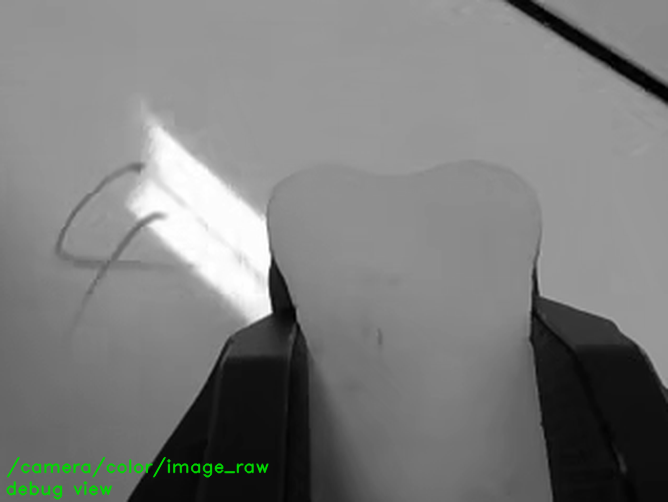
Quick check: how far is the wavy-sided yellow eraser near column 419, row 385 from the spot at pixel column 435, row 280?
~1.3 centimetres
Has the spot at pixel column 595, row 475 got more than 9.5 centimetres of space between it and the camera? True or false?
False
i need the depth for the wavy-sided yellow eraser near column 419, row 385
~9.0 centimetres
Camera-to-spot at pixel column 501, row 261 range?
~9.9 centimetres
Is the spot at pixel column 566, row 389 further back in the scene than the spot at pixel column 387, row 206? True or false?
False
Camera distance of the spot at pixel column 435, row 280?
~9.7 centimetres
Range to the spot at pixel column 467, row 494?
~8.5 centimetres
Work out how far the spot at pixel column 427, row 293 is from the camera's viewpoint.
~9.6 centimetres
